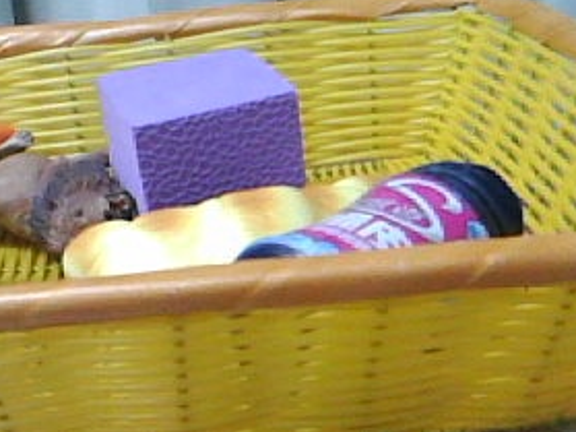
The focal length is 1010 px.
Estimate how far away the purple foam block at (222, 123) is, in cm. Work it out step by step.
Real size ≈ 6.9 cm
Edge pixels: (109, 143), (299, 111)
Size in the image = sqrt((299 - 109)^2 + (143 - 111)^2) = 193 px
Depth = focal length * real size / size in the image = 1010 * 6.9 / 193 = 36.1 cm
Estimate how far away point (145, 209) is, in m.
0.35
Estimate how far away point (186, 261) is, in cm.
29.5
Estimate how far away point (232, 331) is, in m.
0.21
